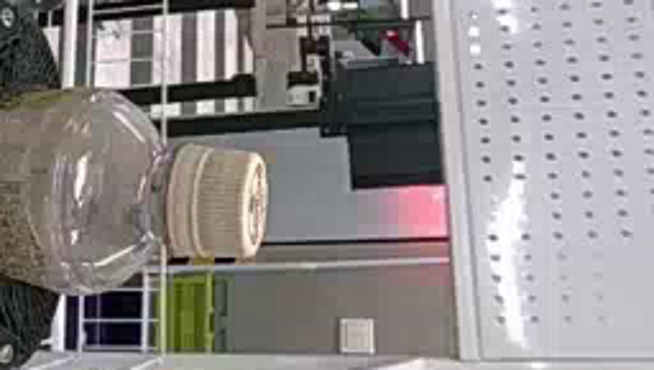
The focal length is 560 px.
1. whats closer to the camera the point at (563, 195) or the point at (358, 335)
point at (563, 195)
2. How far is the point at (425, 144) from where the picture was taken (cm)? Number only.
148.3
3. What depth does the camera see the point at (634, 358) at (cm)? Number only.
44.5
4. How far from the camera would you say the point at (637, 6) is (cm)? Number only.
49.1
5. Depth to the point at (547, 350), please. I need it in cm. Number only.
44.7
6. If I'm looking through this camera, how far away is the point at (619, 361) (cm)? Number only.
44.5
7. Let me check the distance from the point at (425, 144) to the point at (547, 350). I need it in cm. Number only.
106.5
